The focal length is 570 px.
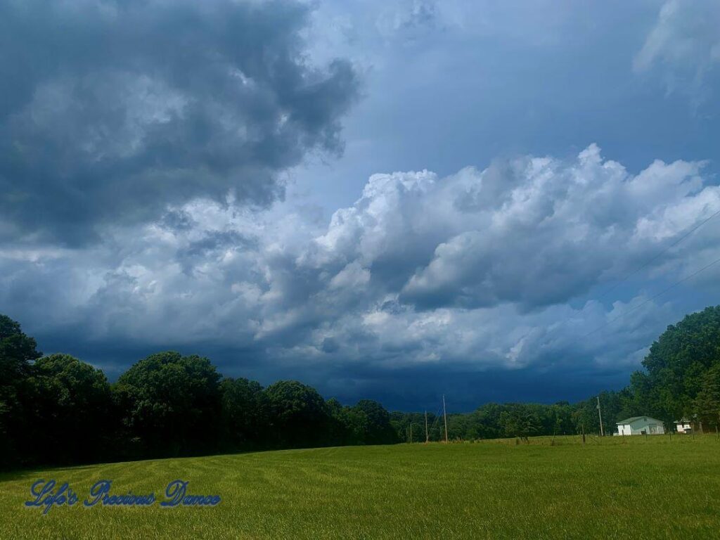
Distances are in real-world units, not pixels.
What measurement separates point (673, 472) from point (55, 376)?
6402 cm

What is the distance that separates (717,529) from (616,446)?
59908 millimetres

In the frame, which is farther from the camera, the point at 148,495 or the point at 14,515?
the point at 148,495

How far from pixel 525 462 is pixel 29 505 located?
29945 millimetres

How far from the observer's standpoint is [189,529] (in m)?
14.7

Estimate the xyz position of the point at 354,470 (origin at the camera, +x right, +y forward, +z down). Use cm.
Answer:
(-37, 3575, 1251)

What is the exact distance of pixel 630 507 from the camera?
52.4 ft

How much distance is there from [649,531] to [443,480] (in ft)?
50.7

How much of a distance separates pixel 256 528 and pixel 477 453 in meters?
46.4

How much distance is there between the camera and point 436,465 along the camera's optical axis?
1510 inches

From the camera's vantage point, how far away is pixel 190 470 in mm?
40875

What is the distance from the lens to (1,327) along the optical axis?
64.7m

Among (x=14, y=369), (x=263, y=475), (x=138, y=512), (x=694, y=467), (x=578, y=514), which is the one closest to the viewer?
(x=578, y=514)

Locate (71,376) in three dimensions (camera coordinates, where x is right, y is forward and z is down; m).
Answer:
(-34.32, 68.19, 12.66)

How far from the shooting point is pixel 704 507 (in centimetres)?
1531

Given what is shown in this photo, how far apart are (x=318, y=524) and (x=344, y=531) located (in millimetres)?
1446

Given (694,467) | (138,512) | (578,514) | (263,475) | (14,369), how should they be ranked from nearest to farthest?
(578,514) → (138,512) → (694,467) → (263,475) → (14,369)

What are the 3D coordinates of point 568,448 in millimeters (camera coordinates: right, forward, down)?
(22502, 61906, 19315)

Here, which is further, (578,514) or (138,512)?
(138,512)

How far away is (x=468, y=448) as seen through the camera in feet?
228

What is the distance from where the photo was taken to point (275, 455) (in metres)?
67.9

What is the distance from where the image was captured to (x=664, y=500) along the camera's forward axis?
16938mm

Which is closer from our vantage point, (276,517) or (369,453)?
(276,517)
